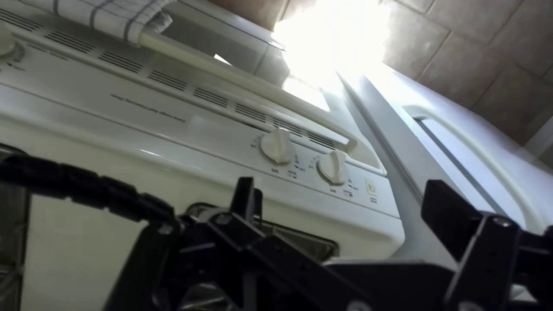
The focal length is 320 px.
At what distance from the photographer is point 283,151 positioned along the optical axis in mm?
414

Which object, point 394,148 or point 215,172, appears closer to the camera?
point 215,172

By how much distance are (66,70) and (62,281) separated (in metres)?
0.26

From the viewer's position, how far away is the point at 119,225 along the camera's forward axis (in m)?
0.36

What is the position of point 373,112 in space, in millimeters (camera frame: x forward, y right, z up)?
(703, 212, 97)

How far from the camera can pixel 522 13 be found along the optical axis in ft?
3.83

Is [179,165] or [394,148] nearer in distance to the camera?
[179,165]

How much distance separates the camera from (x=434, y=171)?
485mm

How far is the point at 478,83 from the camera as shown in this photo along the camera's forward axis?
4.318ft

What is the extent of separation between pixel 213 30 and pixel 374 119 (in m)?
0.47

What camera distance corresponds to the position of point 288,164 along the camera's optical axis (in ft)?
1.38

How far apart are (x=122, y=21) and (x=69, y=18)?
59 millimetres

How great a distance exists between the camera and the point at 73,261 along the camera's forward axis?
0.39m

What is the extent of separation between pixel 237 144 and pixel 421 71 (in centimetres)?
112.0

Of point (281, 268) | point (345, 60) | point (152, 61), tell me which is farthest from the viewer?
point (345, 60)

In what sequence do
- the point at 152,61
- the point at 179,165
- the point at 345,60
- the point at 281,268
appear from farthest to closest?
the point at 345,60 → the point at 152,61 → the point at 179,165 → the point at 281,268

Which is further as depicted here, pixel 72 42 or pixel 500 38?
pixel 500 38

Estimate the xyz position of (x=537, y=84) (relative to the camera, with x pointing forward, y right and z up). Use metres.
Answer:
(1.335, 1.093, 0.302)

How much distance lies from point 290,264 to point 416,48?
132.8cm

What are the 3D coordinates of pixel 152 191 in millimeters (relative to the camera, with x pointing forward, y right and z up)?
(350, -138, -39)

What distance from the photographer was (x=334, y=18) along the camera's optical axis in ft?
3.71

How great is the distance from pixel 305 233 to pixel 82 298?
1.007ft

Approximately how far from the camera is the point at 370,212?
0.43m
